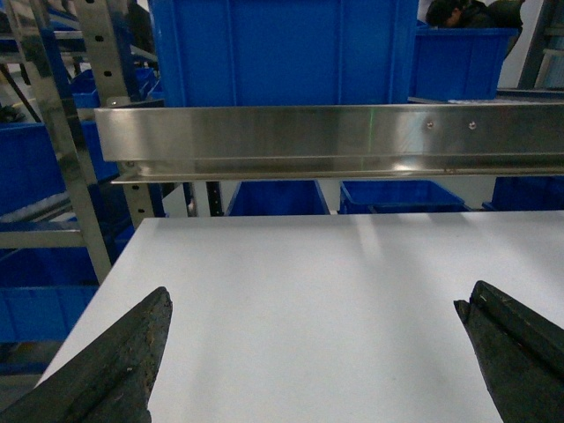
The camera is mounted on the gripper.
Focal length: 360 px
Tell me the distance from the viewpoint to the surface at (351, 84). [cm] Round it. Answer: That's 46 centimetres.
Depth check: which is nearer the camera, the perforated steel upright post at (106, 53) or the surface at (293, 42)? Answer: Should be the surface at (293, 42).
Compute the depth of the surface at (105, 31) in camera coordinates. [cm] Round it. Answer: Around 51 centimetres.
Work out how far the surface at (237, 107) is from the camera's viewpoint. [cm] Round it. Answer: It's 43 centimetres away.
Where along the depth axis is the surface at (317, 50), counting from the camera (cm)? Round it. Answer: Somewhere near 44 centimetres.
